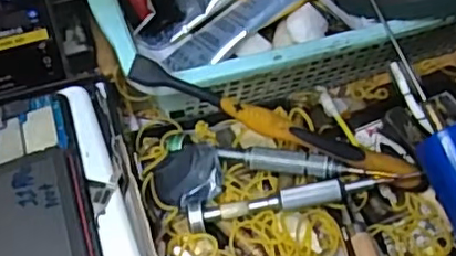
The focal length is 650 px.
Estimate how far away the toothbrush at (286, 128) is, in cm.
33.0
